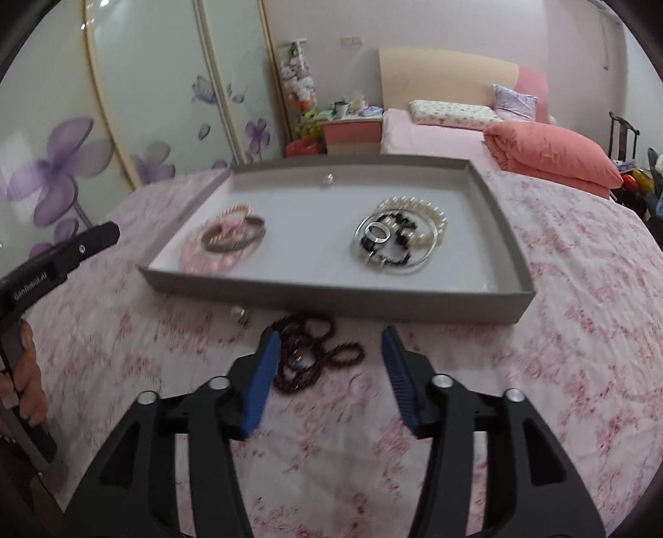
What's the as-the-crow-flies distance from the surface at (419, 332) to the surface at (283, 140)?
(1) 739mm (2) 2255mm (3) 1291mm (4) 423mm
2
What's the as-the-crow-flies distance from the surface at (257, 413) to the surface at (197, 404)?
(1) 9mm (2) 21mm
2
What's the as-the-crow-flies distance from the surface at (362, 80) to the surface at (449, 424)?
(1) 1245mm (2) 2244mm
2
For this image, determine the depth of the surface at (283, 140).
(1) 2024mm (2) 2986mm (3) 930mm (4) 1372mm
1
